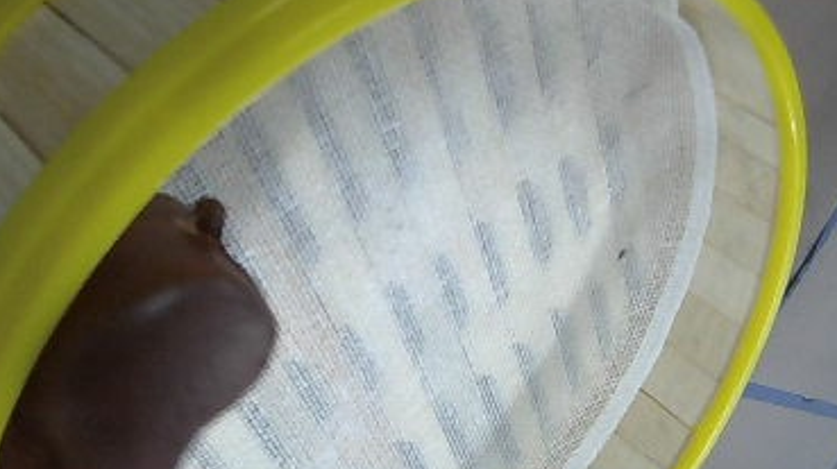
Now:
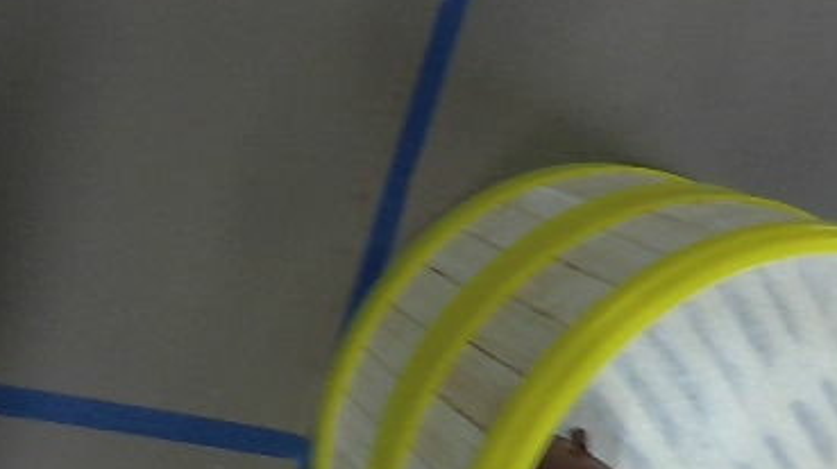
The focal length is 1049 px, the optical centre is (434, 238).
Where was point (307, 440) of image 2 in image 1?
out of view
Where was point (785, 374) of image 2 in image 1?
[521, 142]
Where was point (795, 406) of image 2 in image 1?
[522, 187]
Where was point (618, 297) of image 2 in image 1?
out of view
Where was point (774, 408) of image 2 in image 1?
[495, 187]
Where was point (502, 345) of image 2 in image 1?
[102, 15]
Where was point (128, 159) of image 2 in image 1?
out of view
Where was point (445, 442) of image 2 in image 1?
out of view
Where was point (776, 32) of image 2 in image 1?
out of view
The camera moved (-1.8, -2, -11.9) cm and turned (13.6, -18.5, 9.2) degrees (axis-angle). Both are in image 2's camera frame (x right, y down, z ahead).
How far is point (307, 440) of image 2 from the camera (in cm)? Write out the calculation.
Same point in image 1: out of view, so can't triangulate
Depth ~ 37.7 cm
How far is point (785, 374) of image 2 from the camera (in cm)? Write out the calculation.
Same point in image 1: (521, 142)
Lens distortion: small
With the camera's turn undone = (521, 142) rotated by (-13.6, 18.5, -9.2) degrees = (888, 353)
Disparity in x = 888 - 785 = 103 px
Pixels from centre = 888 - 434 = 454 px
Depth = (focal length * move right - pixels from centre * move ahead) / disparity = (1049 * (-1.8) - 454 * (-11.9)) / 103 = (-1888.2 - (-5402.6)) / 103 = 3514.4 / 103 = 34.1 cm
